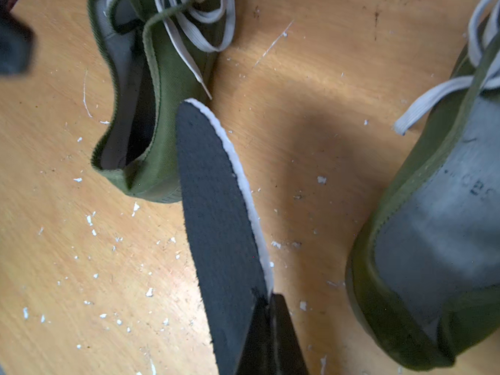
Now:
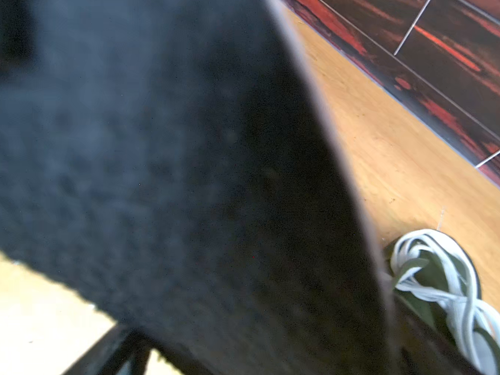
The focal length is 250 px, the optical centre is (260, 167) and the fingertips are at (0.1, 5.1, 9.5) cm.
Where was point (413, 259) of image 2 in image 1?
out of view
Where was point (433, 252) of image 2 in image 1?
out of view
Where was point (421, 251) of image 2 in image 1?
out of view
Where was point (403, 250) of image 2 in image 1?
[489, 26]
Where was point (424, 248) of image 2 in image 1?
out of view
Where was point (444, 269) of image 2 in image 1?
out of view
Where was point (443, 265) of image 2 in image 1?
out of view
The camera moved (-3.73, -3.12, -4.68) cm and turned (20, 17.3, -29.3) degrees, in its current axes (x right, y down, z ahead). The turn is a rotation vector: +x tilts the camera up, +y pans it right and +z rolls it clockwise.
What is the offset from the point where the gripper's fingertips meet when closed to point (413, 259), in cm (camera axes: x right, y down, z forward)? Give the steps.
Same point in image 1: out of view, so can't triangulate
Depth ≈ 22.3 cm
Right of the camera ≈ 13.7 cm
Down from the camera ≈ 7.6 cm
From the fingertips = (right, down, depth) - fingertips = (13.7, 7.6, 22.3) - (0.1, 5.1, 9.5) = (13.6, 2.5, 12.8) cm
Is that point where the fingertips would close? no
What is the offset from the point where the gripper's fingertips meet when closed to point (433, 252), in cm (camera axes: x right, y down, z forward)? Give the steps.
Same point in image 1: out of view, so can't triangulate
Depth ≈ 22.7 cm
Right of the camera ≈ 15.7 cm
Down from the camera ≈ 7.1 cm
From the fingertips = (right, down, depth) - fingertips = (15.7, 7.1, 22.7) - (0.1, 5.1, 9.5) = (15.6, 2.0, 13.2) cm
Is that point where the fingertips would close? no
